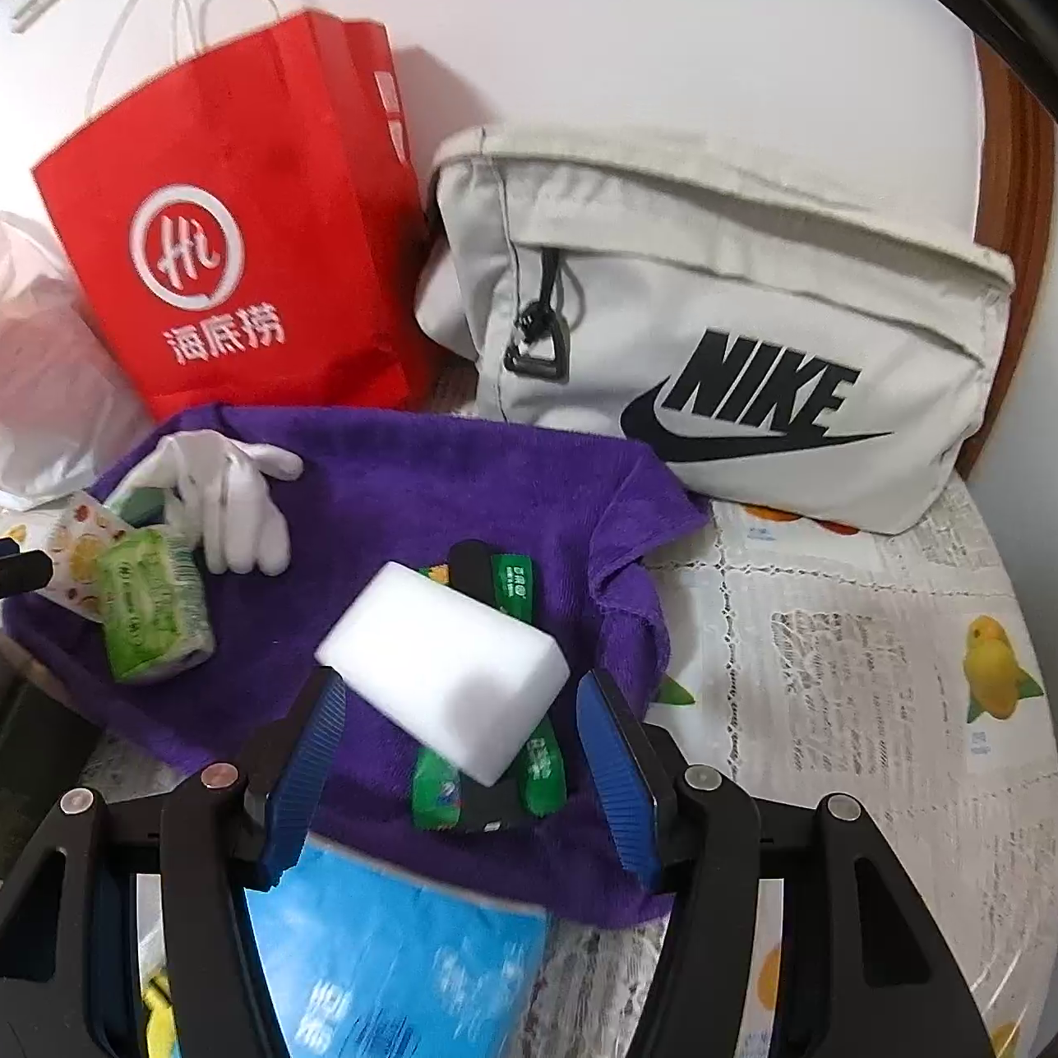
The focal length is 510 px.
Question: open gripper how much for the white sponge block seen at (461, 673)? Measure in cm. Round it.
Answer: Maybe 5 centimetres.

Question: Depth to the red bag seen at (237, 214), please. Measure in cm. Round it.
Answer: It's roughly 22 centimetres from the lens.

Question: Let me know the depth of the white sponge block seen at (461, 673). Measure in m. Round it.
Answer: 0.16 metres, roughly.

